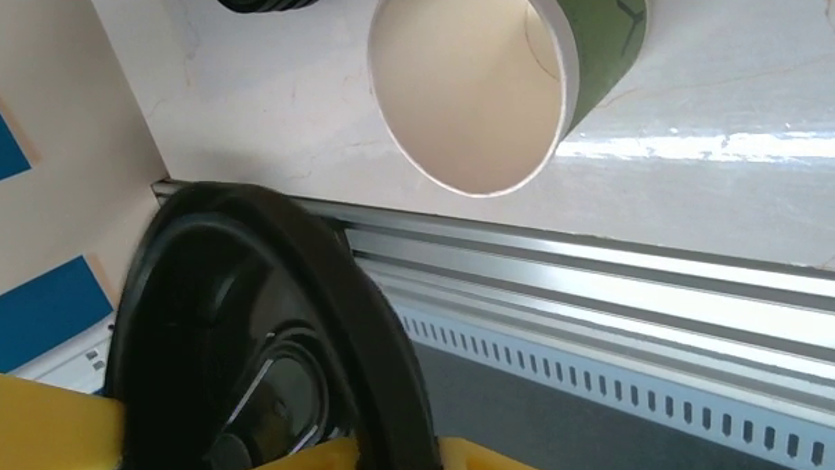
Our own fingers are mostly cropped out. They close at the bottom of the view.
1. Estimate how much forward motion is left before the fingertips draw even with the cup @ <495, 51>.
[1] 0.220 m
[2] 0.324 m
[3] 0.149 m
[1] 0.220 m
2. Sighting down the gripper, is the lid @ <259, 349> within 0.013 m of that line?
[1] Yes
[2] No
[2] No
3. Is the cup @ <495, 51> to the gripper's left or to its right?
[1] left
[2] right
[2] right
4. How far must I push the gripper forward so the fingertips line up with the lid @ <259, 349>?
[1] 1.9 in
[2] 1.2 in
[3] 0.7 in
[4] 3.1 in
[2] 1.2 in
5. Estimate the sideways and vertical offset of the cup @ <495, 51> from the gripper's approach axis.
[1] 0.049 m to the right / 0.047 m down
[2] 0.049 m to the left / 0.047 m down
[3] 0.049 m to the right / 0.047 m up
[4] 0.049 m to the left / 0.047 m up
[3] 0.049 m to the right / 0.047 m up
